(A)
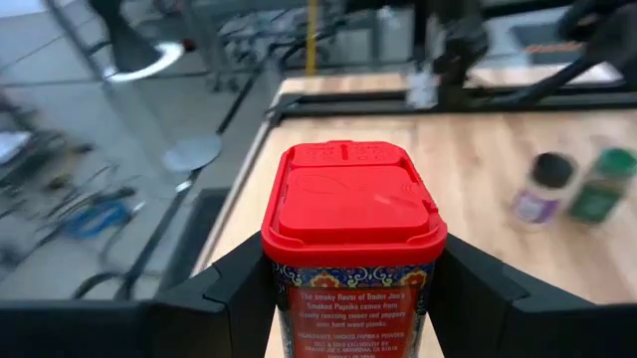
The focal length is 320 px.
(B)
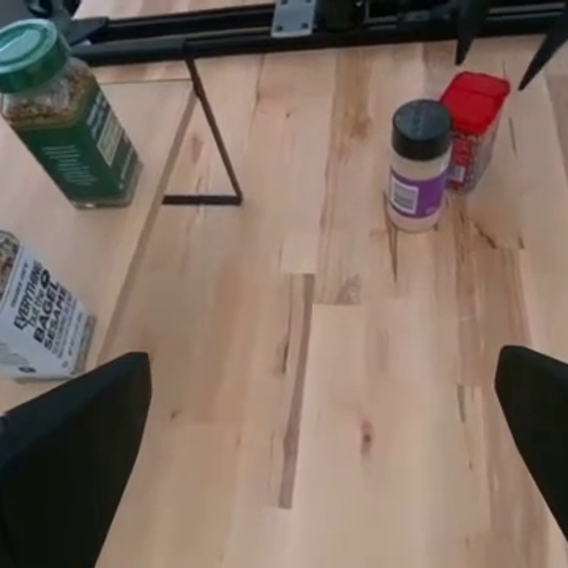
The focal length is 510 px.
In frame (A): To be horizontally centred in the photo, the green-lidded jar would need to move left.
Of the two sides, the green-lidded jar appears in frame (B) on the left.
